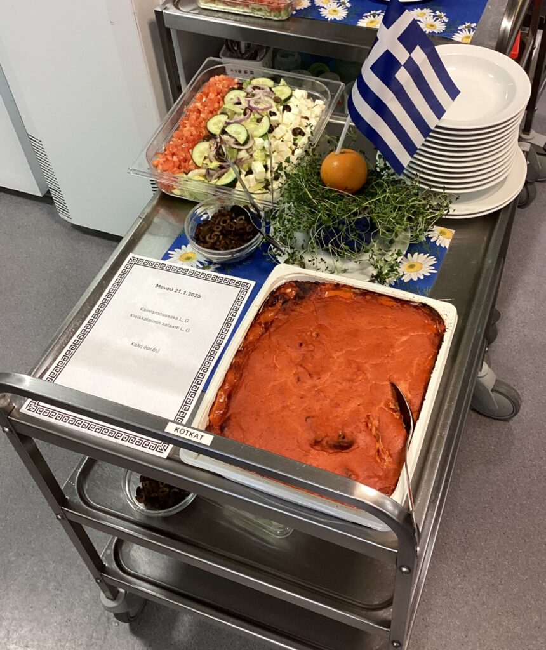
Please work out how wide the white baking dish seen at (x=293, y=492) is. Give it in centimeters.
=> roughly 32.2 centimeters
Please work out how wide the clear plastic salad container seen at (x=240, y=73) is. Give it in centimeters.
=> roughly 29.3 centimeters
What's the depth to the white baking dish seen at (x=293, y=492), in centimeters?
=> roughly 133.2 centimeters
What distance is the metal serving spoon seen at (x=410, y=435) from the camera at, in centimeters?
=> roughly 133.7 centimeters
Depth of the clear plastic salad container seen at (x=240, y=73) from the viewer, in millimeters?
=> roughly 1944 millimeters
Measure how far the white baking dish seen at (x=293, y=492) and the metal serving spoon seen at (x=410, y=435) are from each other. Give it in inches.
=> roughly 7.1 inches
